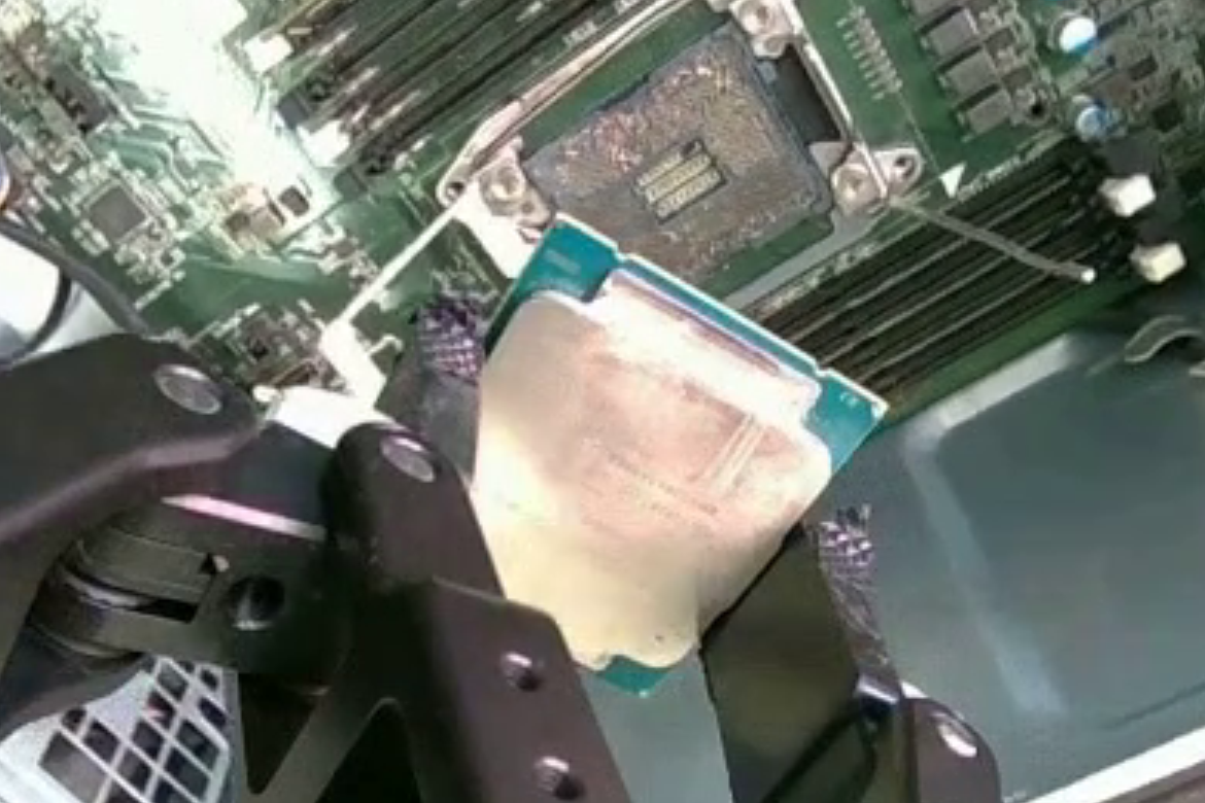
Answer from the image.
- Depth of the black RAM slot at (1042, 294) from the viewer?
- 12.2 inches
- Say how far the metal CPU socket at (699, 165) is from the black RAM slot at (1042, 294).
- 3.7 inches
